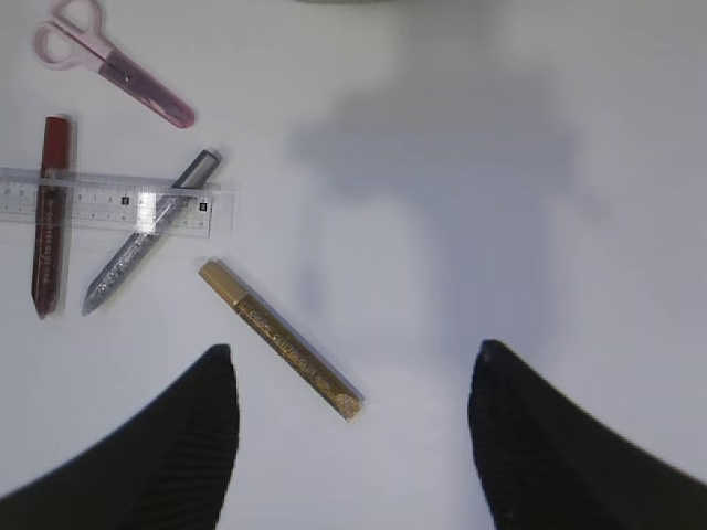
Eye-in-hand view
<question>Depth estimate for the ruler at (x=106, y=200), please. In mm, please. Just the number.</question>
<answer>341</answer>
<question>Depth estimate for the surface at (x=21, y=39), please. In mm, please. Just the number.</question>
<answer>365</answer>
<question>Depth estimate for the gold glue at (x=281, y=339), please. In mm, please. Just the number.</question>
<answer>330</answer>
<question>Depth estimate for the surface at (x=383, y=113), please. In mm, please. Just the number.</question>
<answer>336</answer>
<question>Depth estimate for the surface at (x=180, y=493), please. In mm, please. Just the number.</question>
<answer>85</answer>
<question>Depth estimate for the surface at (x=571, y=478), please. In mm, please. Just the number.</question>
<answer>70</answer>
